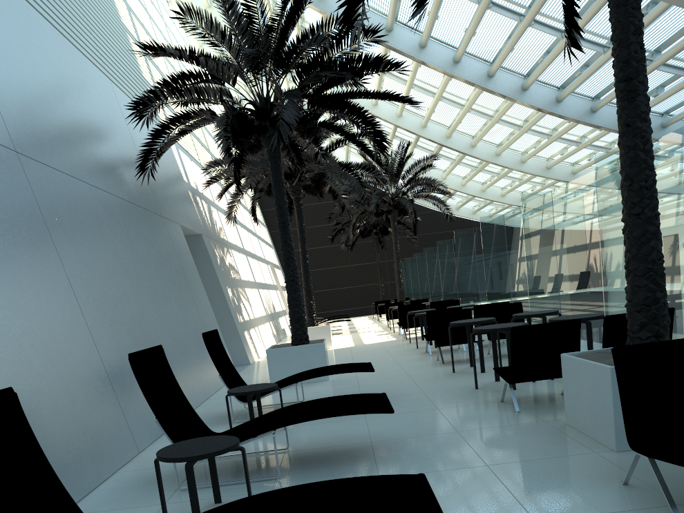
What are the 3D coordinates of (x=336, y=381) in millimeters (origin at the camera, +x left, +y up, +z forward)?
(97, -2044, 9749)

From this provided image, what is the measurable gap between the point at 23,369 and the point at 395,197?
19844 mm

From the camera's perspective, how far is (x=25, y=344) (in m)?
4.88

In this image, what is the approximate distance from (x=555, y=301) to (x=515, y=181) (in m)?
16.9

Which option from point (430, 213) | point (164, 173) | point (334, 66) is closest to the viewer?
point (334, 66)

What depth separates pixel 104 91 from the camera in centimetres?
1078

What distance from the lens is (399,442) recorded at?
5330 mm

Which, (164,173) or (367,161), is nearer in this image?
(164,173)

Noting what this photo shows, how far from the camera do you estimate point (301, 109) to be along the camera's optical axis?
10470 mm

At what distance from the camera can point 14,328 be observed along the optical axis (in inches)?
190

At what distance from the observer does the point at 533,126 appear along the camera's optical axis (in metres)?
19.1

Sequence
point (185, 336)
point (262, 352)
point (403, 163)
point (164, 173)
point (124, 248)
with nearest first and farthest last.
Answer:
point (124, 248), point (185, 336), point (164, 173), point (262, 352), point (403, 163)

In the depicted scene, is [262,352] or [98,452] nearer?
[98,452]

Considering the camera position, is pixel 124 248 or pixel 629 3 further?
pixel 124 248

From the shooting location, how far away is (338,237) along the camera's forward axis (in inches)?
1395

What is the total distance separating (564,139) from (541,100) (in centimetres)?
364

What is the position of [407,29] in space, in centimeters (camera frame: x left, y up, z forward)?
(-169, 577, 1703)

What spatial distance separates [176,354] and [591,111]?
13.1 meters

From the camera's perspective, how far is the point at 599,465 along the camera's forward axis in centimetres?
404

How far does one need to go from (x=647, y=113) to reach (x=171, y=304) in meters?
7.12

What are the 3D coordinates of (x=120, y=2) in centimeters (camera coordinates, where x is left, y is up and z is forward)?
(525, 589, 1564)

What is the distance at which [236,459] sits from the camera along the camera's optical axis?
540 centimetres

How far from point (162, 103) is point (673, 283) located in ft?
24.3
